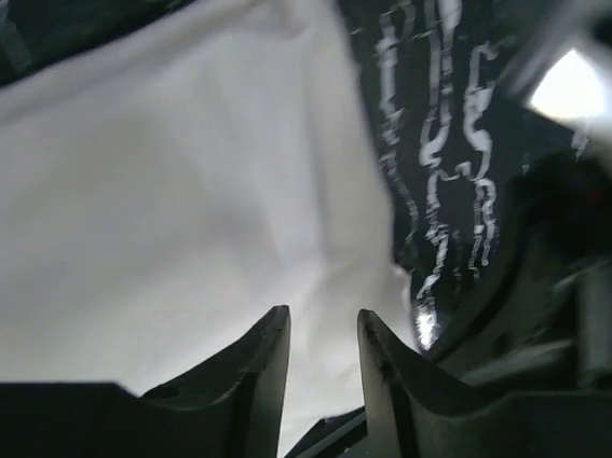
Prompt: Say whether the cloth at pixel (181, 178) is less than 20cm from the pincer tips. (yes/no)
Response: yes

